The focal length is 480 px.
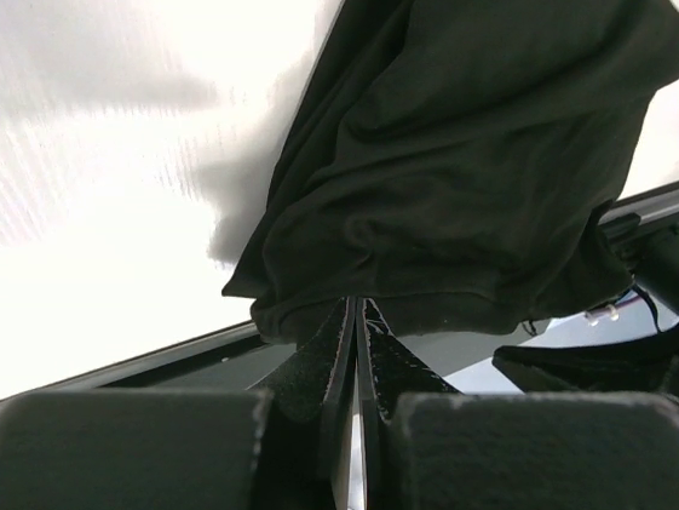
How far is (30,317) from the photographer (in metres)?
0.199

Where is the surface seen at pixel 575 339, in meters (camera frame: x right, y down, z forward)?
(0.273, 0.099, 0.535)

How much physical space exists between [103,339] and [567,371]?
0.793 ft

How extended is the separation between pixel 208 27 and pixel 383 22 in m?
0.060

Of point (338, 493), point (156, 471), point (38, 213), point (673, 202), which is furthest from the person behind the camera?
point (673, 202)

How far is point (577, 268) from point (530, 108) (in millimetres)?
166

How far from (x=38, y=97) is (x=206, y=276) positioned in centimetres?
10.4

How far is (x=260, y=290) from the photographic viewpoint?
215 millimetres

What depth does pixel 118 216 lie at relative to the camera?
0.187 metres

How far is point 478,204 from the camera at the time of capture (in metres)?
0.214

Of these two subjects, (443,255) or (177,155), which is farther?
(443,255)

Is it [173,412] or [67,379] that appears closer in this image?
[173,412]

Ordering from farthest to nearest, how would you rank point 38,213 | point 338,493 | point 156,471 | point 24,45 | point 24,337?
1. point 24,337
2. point 38,213
3. point 24,45
4. point 338,493
5. point 156,471

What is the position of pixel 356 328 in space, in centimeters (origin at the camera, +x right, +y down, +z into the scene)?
(0.4, 1.8, 11.3)

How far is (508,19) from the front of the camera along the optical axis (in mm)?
156

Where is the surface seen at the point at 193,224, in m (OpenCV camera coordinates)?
(-0.064, -0.013, 0.206)

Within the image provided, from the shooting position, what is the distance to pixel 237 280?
0.214 meters

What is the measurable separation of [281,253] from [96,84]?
0.288 feet

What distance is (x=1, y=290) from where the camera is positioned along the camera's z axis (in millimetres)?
186

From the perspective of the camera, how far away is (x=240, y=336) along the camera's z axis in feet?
0.887

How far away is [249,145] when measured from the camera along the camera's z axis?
19.2 cm

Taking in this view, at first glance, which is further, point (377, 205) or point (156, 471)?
point (377, 205)

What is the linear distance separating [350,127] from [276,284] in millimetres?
73
